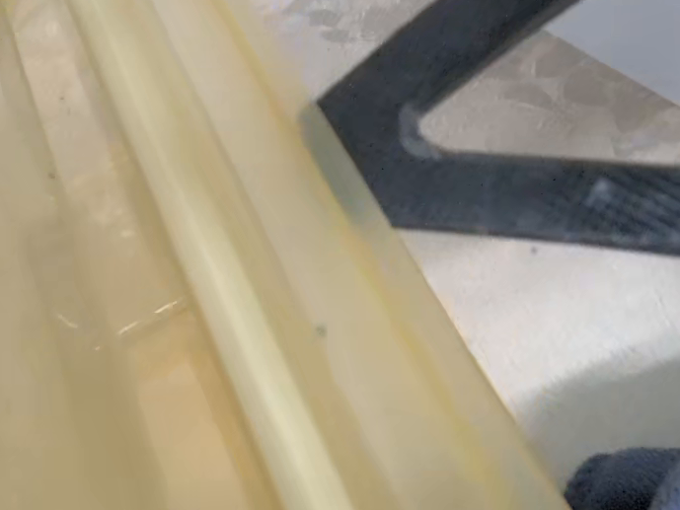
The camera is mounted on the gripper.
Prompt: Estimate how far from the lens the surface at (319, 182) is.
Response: 9.4 centimeters

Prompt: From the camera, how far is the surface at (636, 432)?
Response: 20.0 centimeters

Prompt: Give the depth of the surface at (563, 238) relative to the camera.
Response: 9.2 centimeters

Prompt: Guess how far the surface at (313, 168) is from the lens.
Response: 9.5 centimeters

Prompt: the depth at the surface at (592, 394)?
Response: 20.7 centimeters

